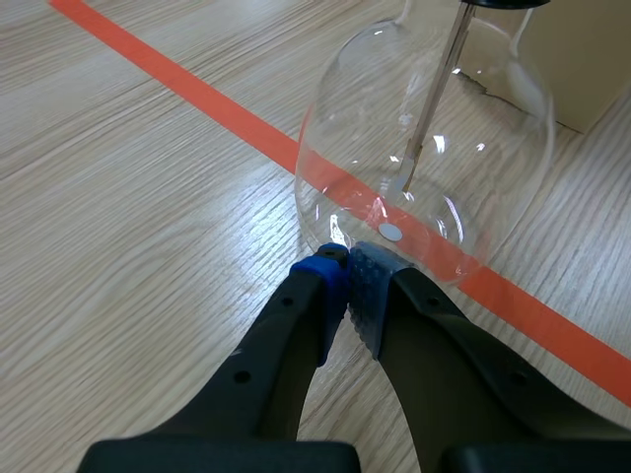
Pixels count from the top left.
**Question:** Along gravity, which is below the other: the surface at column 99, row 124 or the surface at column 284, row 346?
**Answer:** The surface at column 99, row 124

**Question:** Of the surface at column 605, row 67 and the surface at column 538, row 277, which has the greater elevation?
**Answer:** The surface at column 605, row 67

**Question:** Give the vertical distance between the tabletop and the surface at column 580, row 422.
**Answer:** 0.087 metres

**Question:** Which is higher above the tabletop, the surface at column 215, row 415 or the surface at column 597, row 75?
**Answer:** The surface at column 215, row 415

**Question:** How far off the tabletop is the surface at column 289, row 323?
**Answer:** 0.065 metres

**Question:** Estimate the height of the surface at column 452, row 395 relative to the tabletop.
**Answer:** 0.064 metres

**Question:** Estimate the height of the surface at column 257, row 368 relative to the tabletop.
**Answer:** 0.074 metres

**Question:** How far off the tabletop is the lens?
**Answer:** 0.159 metres

